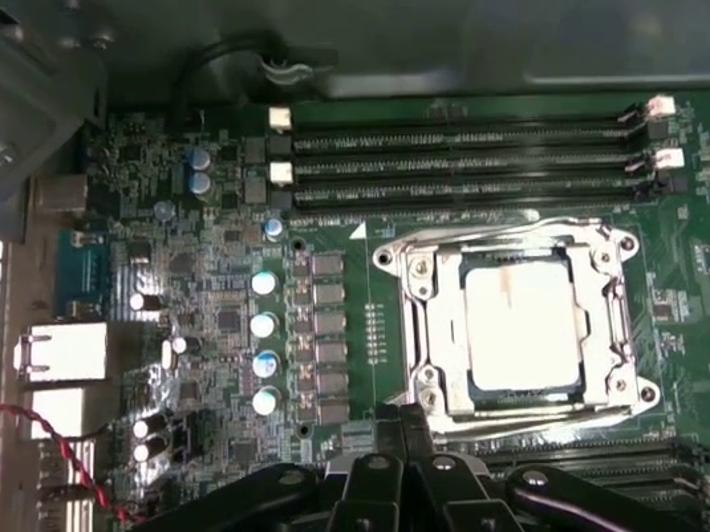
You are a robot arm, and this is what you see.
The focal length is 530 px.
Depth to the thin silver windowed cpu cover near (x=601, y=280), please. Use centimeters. 20 cm or so.
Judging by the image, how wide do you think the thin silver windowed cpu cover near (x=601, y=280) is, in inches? I'd put it at 3 in.
